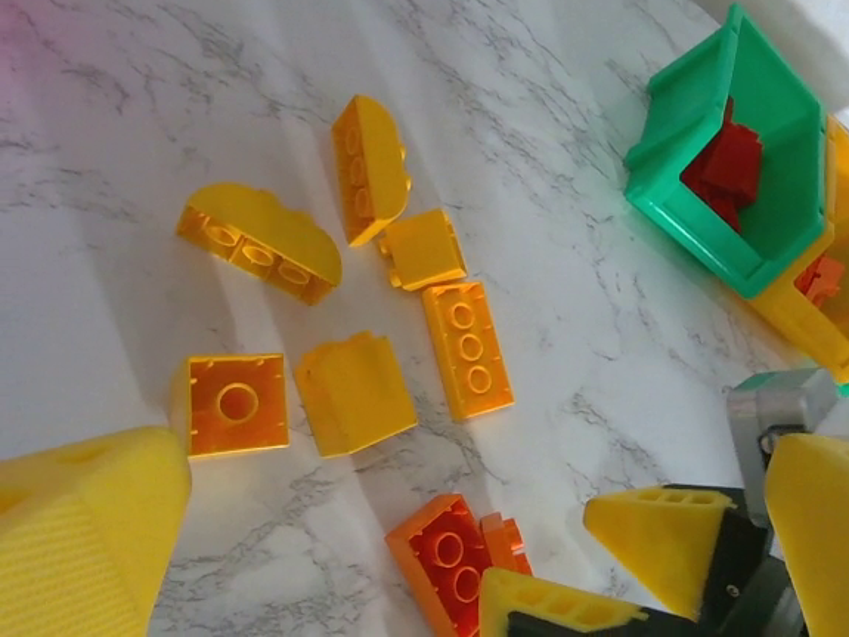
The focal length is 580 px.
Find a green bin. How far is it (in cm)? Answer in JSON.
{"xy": [749, 260], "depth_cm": 39.3}
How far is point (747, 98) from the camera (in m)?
0.469
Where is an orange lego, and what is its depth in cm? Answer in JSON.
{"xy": [464, 337], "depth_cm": 28.1}
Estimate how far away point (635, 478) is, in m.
0.332
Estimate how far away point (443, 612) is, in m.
0.224
